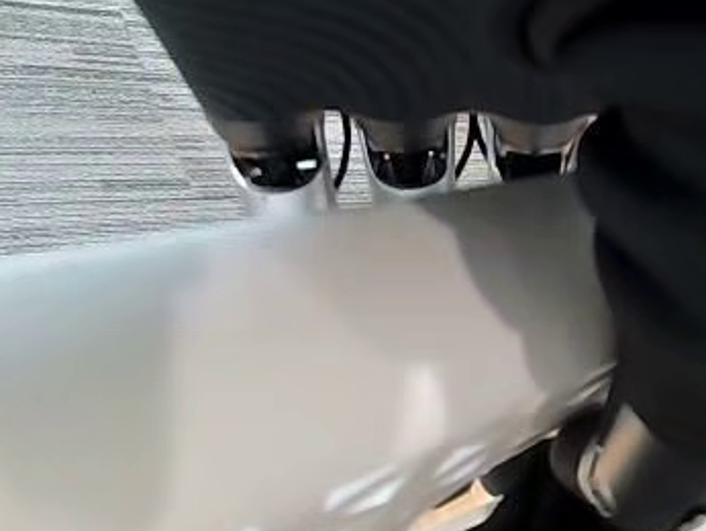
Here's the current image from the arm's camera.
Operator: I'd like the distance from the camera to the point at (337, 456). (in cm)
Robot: 7.3 cm
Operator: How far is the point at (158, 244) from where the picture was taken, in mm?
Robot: 74 mm
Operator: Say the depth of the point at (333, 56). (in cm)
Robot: 7.1 cm
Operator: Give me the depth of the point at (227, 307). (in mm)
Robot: 72 mm
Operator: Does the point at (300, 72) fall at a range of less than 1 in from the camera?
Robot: nope
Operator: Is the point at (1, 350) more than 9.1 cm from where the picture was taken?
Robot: nope
